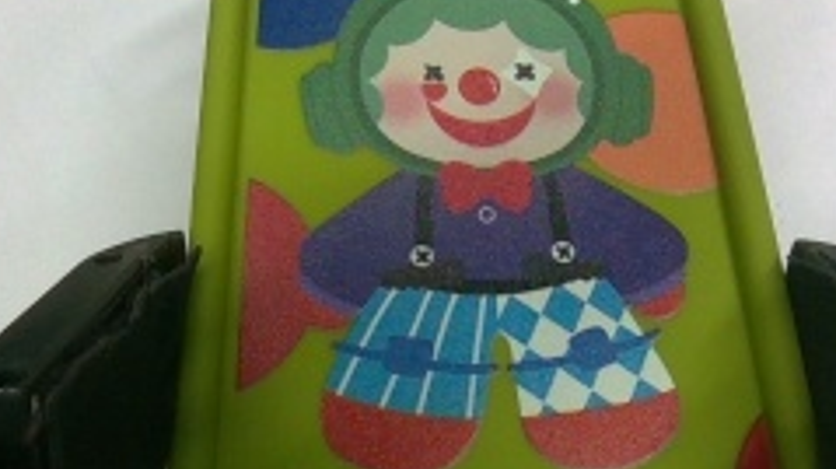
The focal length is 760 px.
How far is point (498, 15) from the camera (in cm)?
10.3
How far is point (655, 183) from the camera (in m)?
0.09
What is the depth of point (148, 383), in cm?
7.8
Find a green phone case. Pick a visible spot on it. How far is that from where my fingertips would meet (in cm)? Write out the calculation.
Where the fingertips would meet: at (477, 307), depth ≈ 11.4 cm
Green phone case: at (491, 460), depth ≈ 8.1 cm
Ahead = object depth − fingertip depth = 8.1 − 11.4 = -3.3 cm
Right of the fingertips ≈ -0.1 cm
Down from the fingertips ≈ 1.4 cm
Distance = √(ahead² + right² + down²) = √((-3.3)² + (-0.1)² + 1.4²) = 3.6 cm
